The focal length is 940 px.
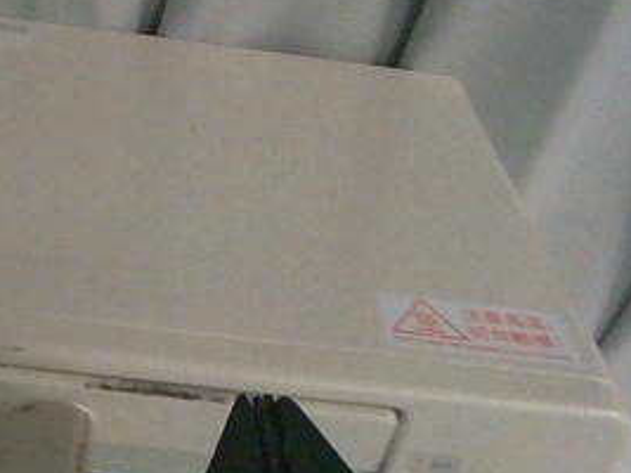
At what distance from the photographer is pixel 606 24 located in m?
0.407

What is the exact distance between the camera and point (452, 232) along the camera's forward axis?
1.033 ft

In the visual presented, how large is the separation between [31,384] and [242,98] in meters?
0.166

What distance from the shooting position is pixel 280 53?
40.4 centimetres

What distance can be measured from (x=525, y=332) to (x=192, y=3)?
0.631 feet

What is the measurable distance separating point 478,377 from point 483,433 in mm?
15

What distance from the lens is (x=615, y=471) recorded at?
0.893ft

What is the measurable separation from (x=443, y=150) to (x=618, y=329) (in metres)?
0.217

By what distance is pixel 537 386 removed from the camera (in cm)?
26.0

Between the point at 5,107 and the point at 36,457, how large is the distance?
0.144 m

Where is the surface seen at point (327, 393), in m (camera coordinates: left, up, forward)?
(-0.002, -0.040, 0.243)

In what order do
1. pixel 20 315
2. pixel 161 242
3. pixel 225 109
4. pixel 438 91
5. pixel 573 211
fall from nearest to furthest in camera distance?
pixel 20 315 < pixel 161 242 < pixel 225 109 < pixel 438 91 < pixel 573 211

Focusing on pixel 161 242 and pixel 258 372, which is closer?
pixel 258 372

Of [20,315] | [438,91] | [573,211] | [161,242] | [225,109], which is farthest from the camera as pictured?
[573,211]

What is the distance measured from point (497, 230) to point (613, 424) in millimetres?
82

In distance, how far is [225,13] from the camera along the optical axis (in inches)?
15.22

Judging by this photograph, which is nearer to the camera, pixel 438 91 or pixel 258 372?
pixel 258 372

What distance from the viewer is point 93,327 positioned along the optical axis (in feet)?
0.774

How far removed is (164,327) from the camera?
0.796ft

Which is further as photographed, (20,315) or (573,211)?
(573,211)

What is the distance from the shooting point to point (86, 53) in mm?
364

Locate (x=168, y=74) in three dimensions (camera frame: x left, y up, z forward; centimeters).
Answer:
(5.8, 6.4, 36.4)

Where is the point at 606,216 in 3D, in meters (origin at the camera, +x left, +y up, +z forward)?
(-0.138, 0.010, 0.487)
